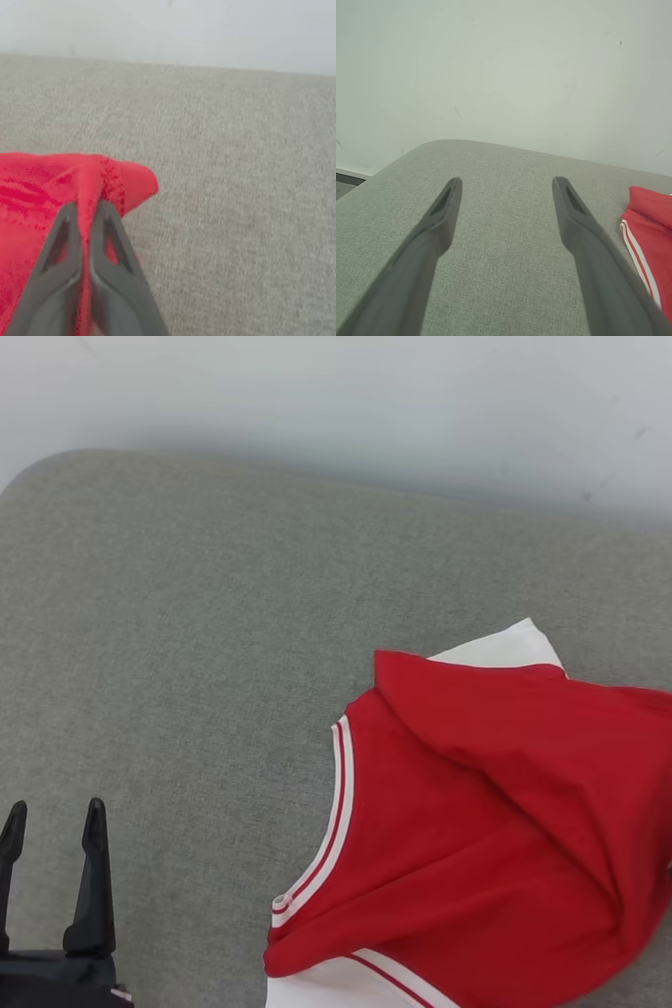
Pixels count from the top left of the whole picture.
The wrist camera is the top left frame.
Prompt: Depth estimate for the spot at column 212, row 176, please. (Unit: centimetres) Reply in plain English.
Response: The camera is separated from the spot at column 212, row 176 by 20 centimetres.

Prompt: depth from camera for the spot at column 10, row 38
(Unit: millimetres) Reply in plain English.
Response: The spot at column 10, row 38 appears at a camera distance of 479 millimetres.

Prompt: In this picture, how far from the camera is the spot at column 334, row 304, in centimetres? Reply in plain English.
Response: The spot at column 334, row 304 lies at roughly 15 centimetres from the camera.

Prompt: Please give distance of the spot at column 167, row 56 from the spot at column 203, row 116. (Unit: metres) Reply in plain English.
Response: The 3D distance between the spot at column 167, row 56 and the spot at column 203, row 116 comes to 0.24 metres.

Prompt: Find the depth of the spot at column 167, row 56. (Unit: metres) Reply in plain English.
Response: The camera sees the spot at column 167, row 56 at a depth of 0.47 metres.

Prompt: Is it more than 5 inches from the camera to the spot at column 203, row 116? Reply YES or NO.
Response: YES.

